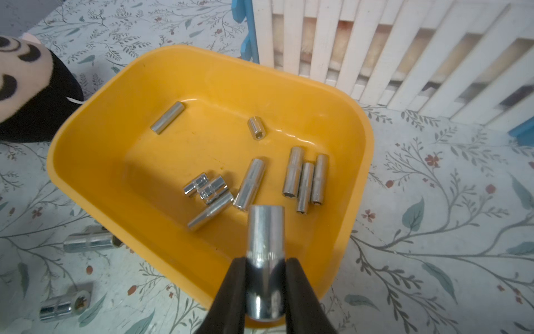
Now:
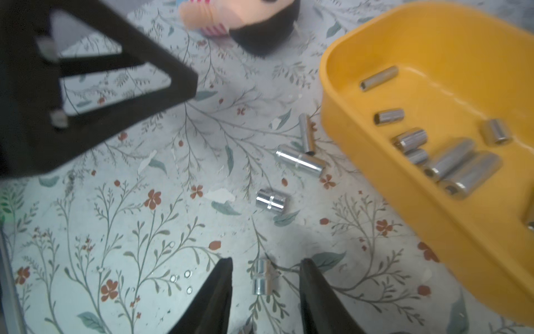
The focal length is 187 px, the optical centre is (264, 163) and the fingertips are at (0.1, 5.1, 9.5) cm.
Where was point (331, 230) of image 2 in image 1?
[139, 295]
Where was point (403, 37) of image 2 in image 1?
[165, 78]
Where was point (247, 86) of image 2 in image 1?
[43, 179]
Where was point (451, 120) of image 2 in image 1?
[230, 130]
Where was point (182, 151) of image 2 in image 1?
out of view
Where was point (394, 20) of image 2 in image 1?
[137, 72]
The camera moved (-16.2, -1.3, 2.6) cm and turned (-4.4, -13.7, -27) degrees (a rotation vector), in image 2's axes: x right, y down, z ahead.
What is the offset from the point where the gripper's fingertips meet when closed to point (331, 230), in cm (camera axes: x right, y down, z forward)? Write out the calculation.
Same point in image 1: (139, 295)
Lens distortion: small
Without the rotation = (139, 295) rotated by (4.4, 13.7, 27) degrees = (164, 210)
Shift in x = 164 - 331 = -167 px
Pixels from centre = 164 - 264 = -100 px
Depth = (focal length * move right - pixels from centre * move ahead) / shift = (187 * (-16.2) - (-100) * 2.6) / (-167) = (-3029.4 - (-260)) / (-167) = -2769.4 / (-167) = 16.6 cm
Right of the camera ≈ 6.0 cm
Down from the camera ≈ 5.5 cm
From the fingertips = (right, down, depth) - fingertips = (6.0, 5.5, 16.6) - (0.1, 5.1, 9.5) = (5.9, 0.4, 7.1) cm
Would closing now pinch that exact spot? no
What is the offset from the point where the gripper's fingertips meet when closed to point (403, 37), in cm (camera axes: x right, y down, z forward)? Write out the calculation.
Same point in image 1: (165, 78)
Lens distortion: small
Without the rotation = (165, 78) rotated by (4.4, 13.7, 27) degrees = (262, 41)
Shift in x = 262 - 403 = -141 px
Pixels from centre = 262 - 264 = -2 px
Depth = (focal length * move right - pixels from centre * move ahead) / shift = (187 * (-16.2) - (-2) * 2.6) / (-141) = (-3029.4 - (-5.2)) / (-141) = -3024.2 / (-141) = 21.4 cm
Right of the camera ≈ 16.0 cm
Down from the camera ≈ -13.5 cm
From the fingertips = (right, down, depth) - fingertips = (16.0, -13.5, 21.4) - (0.1, 5.1, 9.5) = (15.9, -18.6, 11.9) cm
Would closing now pinch that exact spot? no
